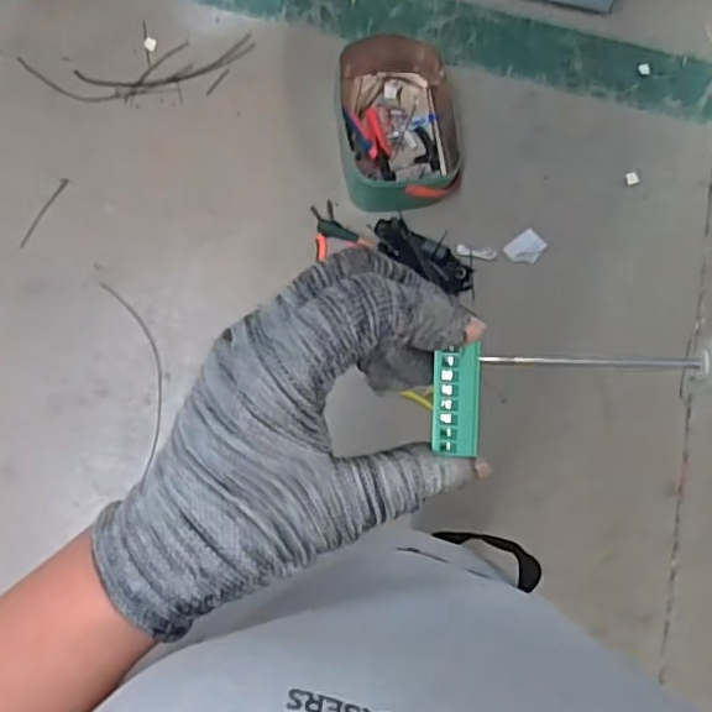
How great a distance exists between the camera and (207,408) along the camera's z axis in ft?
0.742

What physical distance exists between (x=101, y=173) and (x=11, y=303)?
11.72 inches

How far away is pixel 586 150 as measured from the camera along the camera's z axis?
4.889ft

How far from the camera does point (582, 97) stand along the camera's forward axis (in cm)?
151.3

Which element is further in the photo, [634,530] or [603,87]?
[603,87]

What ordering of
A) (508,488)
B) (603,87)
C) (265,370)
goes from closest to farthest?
(265,370)
(508,488)
(603,87)

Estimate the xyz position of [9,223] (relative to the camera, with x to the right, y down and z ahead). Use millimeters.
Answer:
(-643, -247, 1346)

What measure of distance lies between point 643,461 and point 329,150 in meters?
0.852

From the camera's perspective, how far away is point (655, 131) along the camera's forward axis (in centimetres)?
151.6

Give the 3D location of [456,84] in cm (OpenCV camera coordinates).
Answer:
(19.7, -53.2, 142.1)

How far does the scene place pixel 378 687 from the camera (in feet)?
0.670

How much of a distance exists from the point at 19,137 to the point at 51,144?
0.202 feet

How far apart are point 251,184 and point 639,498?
0.954 meters

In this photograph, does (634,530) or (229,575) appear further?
(634,530)

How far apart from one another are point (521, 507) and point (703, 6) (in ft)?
3.820

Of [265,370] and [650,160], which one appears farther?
[650,160]

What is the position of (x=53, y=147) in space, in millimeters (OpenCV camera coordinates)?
(-579, -399, 1389)

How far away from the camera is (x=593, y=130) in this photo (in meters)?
1.499

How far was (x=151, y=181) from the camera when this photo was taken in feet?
4.516

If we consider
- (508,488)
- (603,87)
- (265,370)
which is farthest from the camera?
(603,87)

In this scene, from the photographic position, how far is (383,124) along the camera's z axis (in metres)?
1.463

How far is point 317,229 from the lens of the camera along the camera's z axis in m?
1.416

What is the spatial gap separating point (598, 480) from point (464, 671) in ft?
4.128
